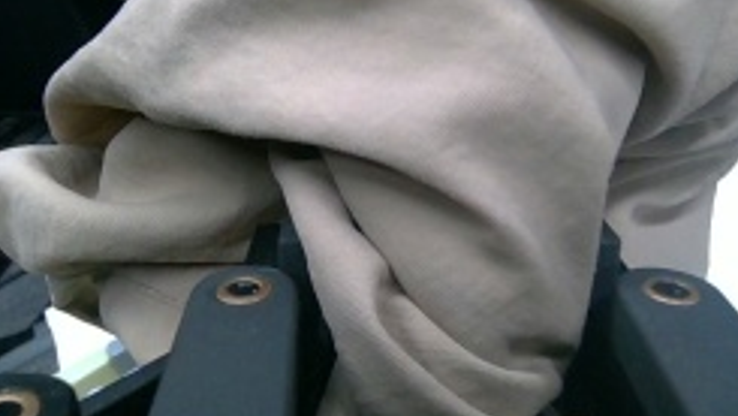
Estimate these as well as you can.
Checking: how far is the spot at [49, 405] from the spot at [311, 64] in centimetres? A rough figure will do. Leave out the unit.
5
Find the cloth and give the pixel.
[444, 170]
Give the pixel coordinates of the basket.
basket not visible
